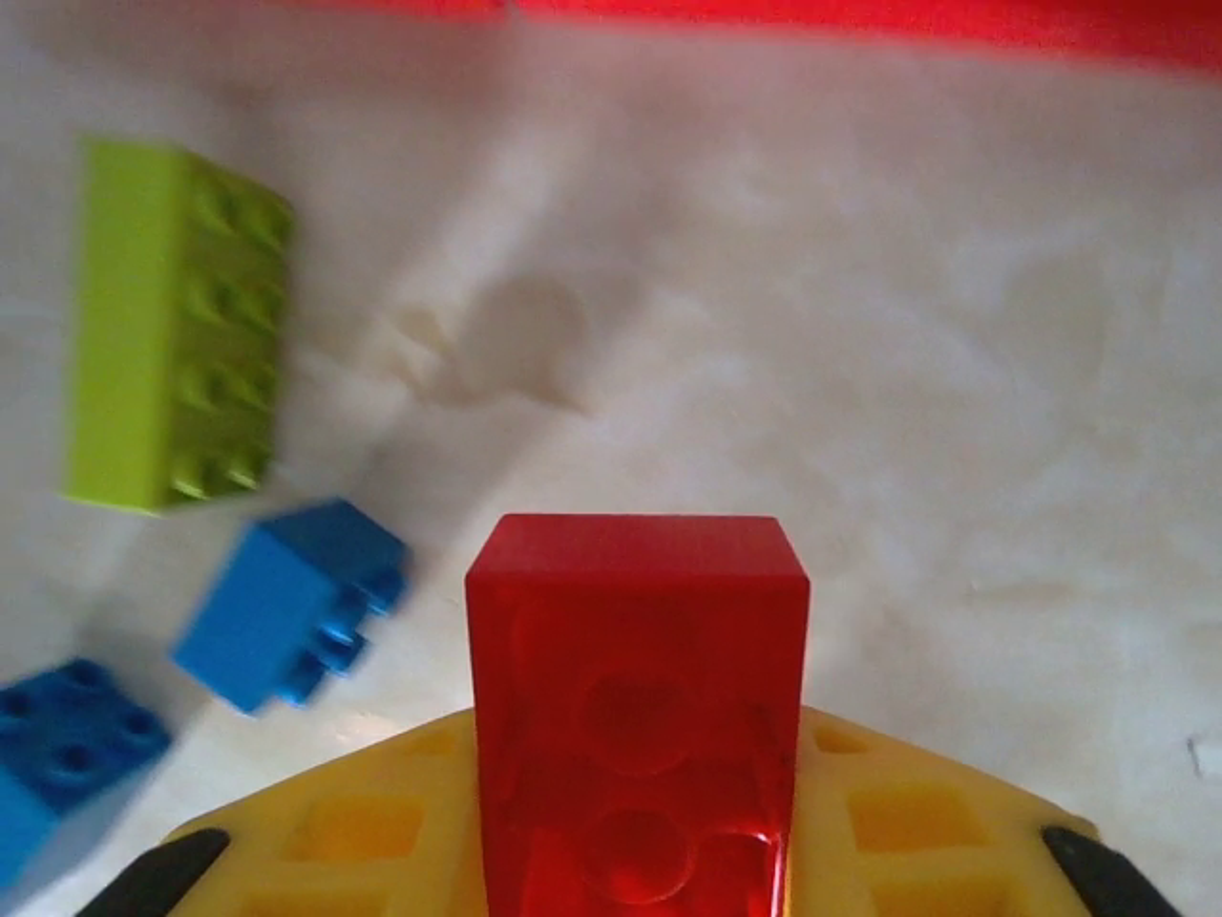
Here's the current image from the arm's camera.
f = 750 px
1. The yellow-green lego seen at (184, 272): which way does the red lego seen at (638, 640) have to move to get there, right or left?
Left.
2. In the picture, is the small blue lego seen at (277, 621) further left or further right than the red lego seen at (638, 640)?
Left.
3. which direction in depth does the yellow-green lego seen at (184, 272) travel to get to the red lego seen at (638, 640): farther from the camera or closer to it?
Closer.
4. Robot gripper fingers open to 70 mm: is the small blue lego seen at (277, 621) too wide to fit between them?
No.
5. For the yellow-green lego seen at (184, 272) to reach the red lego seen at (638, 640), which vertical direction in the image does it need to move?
Down.
